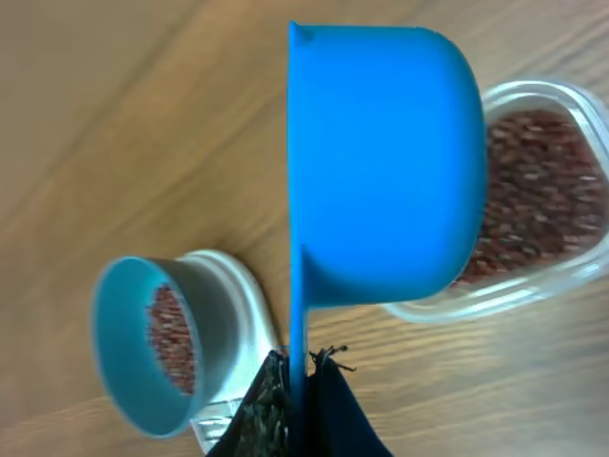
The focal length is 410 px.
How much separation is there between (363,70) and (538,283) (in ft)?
0.599

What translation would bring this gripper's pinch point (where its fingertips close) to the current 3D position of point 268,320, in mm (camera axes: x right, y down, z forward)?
(-37, 57, 315)

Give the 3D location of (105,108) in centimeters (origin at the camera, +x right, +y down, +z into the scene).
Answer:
(-27.5, -16.7, 57.2)

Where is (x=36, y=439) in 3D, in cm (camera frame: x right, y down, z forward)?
(-49.9, 39.3, 76.8)

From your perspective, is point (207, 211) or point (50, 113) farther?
point (50, 113)

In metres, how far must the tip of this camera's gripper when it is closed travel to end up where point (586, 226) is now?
0.208

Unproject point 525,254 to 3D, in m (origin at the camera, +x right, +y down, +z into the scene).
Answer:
(0.137, 0.016, 0.251)

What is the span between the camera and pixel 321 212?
8.4cm

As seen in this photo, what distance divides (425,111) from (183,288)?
0.302m

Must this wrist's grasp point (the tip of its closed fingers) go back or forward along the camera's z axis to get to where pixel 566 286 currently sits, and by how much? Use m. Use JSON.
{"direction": "forward", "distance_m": 0.116}

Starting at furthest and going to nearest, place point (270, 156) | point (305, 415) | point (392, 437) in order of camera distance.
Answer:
point (270, 156) > point (392, 437) > point (305, 415)

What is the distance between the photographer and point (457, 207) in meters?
0.087

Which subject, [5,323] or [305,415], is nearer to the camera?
[305,415]

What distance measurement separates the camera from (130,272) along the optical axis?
41.7 cm

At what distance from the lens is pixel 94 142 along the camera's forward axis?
0.596m

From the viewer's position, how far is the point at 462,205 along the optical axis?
8.7cm

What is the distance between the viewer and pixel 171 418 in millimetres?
397

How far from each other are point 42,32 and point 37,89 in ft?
0.328

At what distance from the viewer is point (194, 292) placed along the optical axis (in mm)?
359

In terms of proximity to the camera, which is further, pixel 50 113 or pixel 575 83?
pixel 50 113

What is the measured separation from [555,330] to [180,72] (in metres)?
0.451

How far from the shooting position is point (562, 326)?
27.3 cm

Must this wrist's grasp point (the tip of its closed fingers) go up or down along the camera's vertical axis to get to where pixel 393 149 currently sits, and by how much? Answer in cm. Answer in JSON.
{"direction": "up", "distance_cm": 5.1}

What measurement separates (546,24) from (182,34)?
0.378 m

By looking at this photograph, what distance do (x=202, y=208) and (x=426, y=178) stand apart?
16.18 inches

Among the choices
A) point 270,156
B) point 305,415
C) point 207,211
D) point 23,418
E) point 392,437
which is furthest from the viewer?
point 23,418

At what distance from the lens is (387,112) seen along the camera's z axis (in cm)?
8.6
